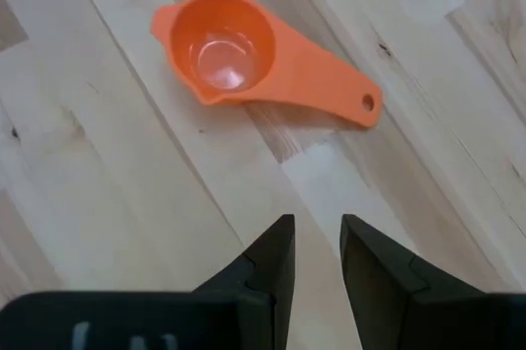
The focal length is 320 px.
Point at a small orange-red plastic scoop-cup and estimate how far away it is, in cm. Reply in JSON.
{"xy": [242, 58], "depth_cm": 19.3}
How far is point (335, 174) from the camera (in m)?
0.198
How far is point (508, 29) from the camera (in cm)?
22.4
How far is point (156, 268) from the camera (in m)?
0.181
